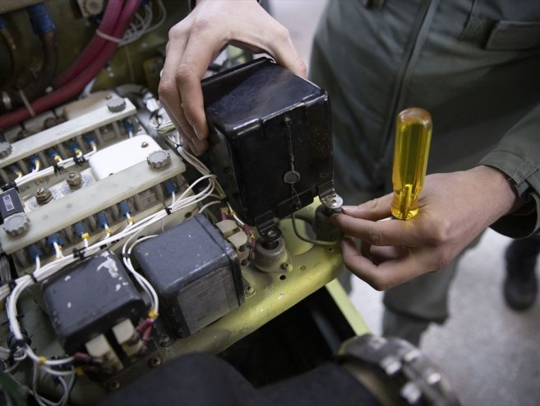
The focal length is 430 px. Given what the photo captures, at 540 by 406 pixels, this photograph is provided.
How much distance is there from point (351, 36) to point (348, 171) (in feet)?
1.12

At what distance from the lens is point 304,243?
0.74 metres

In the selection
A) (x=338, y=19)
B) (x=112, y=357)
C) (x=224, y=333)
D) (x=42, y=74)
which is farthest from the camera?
(x=338, y=19)

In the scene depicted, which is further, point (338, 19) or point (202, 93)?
point (338, 19)

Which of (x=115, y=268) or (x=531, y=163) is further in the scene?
(x=531, y=163)

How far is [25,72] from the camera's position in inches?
34.6

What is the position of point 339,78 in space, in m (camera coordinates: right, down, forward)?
(0.17, -0.31, 1.08)

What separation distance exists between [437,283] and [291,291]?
2.32 feet

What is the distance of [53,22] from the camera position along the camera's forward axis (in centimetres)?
83

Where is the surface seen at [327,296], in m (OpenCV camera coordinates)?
(0.12, 0.20, 0.94)

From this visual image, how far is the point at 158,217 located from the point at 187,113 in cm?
16

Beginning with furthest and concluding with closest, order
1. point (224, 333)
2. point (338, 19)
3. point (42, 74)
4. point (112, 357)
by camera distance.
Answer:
1. point (338, 19)
2. point (42, 74)
3. point (224, 333)
4. point (112, 357)

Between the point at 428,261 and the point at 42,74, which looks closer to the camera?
the point at 428,261

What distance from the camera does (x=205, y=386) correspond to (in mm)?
435

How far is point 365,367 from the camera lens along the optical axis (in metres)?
0.45

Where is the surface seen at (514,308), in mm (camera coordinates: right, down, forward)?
(872, 376, 1558)

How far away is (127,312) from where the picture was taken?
0.52 m

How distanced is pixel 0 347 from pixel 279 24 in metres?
0.65

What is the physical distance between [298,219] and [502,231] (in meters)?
0.38

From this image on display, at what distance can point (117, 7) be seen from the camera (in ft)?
2.82

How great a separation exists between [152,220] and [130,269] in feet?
0.33

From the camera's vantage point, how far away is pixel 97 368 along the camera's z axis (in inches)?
21.0

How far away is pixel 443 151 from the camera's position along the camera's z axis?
3.24 feet
